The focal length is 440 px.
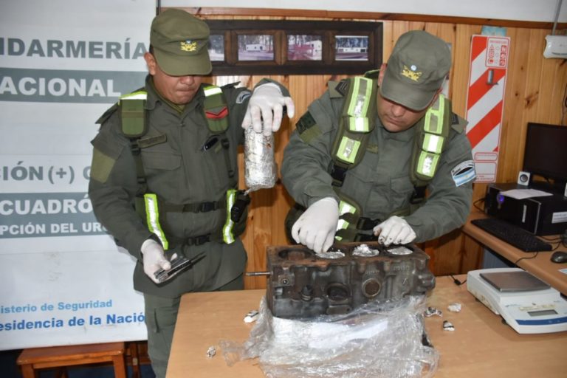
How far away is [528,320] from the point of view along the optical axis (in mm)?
1562

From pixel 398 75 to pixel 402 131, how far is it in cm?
35

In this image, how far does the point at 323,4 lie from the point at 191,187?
1.43m

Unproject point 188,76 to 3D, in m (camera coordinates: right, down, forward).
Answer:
(-0.37, -0.44, 1.72)

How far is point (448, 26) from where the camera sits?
2740 mm

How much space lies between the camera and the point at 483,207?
120 inches

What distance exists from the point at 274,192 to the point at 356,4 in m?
1.23

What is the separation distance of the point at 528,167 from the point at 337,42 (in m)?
1.56

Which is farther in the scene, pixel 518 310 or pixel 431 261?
pixel 431 261

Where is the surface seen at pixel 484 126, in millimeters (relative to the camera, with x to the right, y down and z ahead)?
(1342, -416, 2953)

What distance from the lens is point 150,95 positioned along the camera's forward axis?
1.80 meters

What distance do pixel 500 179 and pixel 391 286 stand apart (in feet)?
6.61

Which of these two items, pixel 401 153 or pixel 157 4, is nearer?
pixel 401 153

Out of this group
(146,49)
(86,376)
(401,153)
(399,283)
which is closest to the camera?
(399,283)

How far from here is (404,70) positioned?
1.60 metres

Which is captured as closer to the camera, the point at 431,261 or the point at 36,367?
the point at 36,367

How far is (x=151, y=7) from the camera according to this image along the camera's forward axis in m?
2.23

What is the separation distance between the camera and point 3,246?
2.32m

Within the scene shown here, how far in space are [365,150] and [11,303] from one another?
6.67 ft

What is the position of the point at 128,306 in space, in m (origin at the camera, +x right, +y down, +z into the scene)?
(-0.86, 0.65, 2.47)

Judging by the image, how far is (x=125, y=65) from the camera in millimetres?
2277

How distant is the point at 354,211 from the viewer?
1912 mm

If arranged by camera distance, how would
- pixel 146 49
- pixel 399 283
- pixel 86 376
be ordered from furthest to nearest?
pixel 86 376 → pixel 146 49 → pixel 399 283
